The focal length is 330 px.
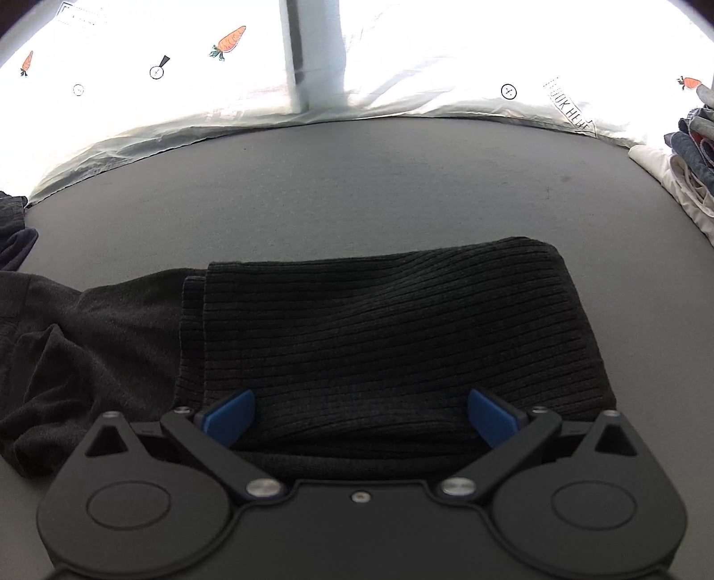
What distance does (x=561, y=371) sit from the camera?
5.28 inches

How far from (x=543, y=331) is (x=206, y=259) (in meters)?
0.245

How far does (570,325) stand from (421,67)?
0.431 meters

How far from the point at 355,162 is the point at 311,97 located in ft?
0.607

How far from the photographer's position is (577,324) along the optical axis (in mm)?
151

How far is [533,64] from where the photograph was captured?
0.370 metres

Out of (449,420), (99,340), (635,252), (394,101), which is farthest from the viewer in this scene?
(394,101)

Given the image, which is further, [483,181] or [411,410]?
[483,181]

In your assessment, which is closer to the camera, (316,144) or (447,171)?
(447,171)

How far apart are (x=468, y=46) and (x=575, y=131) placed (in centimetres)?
23.8

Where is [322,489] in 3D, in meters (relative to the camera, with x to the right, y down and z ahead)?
(-0.008, 0.034, 0.056)

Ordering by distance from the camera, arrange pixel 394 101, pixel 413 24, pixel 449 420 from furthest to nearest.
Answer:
1. pixel 394 101
2. pixel 413 24
3. pixel 449 420

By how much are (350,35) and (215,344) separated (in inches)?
17.36

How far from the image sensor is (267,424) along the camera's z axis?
0.428 ft

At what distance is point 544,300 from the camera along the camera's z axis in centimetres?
15.8

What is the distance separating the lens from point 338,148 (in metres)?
0.364

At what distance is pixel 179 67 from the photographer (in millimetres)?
357

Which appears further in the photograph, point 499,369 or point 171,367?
point 171,367

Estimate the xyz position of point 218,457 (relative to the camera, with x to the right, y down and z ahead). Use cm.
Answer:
(-3.3, 3.3, 6.6)

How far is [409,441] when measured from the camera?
0.421 feet

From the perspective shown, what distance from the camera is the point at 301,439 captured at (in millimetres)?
127

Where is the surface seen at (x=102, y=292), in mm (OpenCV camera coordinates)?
(-210, -15, 207)

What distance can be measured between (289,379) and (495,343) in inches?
3.89
